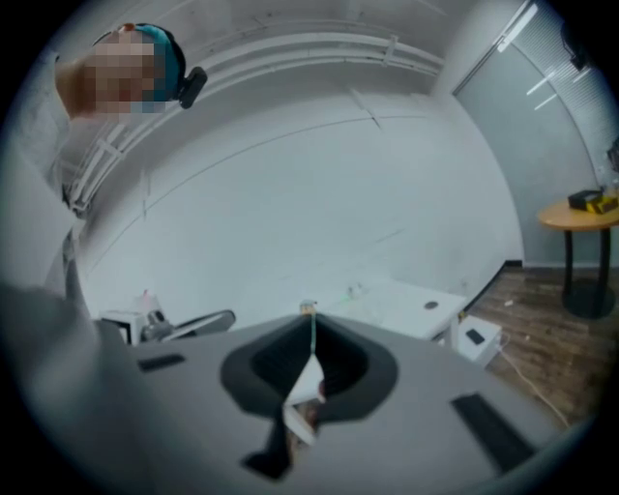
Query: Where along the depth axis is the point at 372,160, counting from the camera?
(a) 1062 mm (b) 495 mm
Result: a
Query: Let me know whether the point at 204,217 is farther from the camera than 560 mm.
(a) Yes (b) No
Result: a
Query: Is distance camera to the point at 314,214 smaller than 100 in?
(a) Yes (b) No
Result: a
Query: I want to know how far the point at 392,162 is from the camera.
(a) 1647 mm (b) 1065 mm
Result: b
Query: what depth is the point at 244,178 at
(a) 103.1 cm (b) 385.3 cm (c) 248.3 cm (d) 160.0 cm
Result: a
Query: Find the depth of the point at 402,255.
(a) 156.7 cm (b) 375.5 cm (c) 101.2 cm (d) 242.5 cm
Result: c
